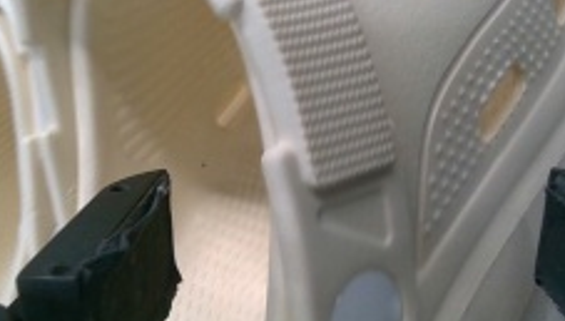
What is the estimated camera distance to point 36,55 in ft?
0.44

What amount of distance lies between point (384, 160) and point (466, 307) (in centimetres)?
3.8

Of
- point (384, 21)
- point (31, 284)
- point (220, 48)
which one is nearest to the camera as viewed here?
point (31, 284)

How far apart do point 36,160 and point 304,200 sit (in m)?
0.10

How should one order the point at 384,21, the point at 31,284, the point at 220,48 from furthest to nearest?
the point at 220,48 → the point at 384,21 → the point at 31,284

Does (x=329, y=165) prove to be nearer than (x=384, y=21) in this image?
Yes

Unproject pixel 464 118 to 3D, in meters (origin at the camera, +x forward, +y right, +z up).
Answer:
(0.102, 0.035, 0.008)

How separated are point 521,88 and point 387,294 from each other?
56mm

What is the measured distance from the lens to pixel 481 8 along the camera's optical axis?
0.11 metres

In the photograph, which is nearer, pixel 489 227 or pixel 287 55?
pixel 287 55

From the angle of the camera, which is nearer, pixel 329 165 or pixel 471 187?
pixel 329 165

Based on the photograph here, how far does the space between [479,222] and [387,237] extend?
29 mm

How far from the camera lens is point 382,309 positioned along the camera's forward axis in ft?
0.28

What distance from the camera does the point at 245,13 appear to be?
81mm

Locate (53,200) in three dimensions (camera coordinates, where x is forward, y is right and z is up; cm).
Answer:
(14.1, -5.8, -1.0)

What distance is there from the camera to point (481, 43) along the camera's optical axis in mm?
105

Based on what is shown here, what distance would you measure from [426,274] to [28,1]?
0.11m

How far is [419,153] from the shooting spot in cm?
9.6

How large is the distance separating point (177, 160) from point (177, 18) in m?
0.04

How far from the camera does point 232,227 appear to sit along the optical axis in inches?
6.41

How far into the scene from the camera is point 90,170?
0.453 feet

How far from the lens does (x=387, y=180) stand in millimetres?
85

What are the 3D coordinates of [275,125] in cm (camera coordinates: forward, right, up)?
(7.9, -0.1, 0.5)
